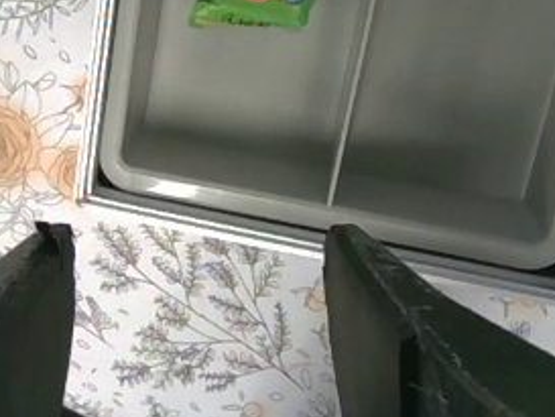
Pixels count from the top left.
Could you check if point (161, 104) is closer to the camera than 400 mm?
Yes.
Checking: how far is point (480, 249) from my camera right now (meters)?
0.270
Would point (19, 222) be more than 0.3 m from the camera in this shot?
Yes.
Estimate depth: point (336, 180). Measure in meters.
0.268
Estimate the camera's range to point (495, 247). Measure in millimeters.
270
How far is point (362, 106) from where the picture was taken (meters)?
0.289
